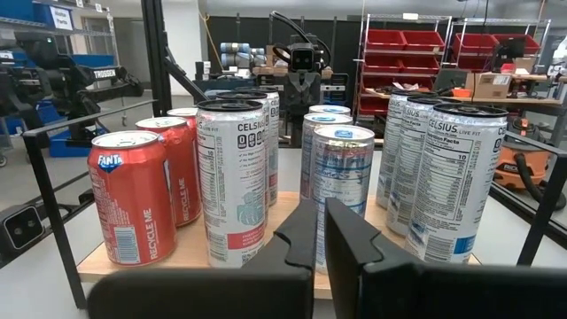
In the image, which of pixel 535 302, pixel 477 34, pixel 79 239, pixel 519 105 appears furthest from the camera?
pixel 477 34

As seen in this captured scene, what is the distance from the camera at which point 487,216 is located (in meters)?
0.54

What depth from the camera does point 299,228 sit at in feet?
0.25

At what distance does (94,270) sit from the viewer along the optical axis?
0.28 m

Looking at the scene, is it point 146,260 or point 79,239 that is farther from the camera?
point 79,239

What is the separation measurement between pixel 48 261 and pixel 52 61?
1.778 ft

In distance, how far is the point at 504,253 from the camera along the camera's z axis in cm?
42.8

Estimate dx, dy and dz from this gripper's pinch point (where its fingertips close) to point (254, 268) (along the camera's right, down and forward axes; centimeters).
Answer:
(-1.6, 0.2, -5.3)

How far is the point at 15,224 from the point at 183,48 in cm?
522.7

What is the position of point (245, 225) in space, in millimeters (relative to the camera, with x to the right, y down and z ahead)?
(-35, 59, 262)

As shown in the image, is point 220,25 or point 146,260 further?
point 220,25

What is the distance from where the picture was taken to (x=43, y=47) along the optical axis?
0.70 metres

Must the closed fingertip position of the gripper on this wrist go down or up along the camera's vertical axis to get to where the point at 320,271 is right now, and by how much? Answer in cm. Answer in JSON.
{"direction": "down", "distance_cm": 9.1}

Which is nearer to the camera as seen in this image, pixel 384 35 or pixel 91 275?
pixel 91 275

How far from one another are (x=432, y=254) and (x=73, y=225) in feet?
1.79

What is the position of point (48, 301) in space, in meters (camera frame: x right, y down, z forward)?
(-0.269, 0.160, 0.323)

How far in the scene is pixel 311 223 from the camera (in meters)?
0.08

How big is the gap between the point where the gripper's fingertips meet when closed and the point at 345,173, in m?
0.14

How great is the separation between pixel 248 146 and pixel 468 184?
0.619 ft

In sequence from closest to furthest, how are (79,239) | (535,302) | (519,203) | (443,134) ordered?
(535,302), (443,134), (79,239), (519,203)

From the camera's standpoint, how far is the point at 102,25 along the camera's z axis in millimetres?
3843

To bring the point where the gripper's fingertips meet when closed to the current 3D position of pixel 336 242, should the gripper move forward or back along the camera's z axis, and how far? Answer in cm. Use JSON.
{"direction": "back", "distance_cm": 3.0}

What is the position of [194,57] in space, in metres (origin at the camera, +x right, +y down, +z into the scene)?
(-1.571, -1.829, 5.003)

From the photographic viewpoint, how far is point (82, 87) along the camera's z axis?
2.447 feet

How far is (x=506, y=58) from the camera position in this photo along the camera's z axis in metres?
3.70

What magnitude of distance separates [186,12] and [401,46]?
354.6 centimetres

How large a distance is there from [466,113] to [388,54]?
4.54 metres
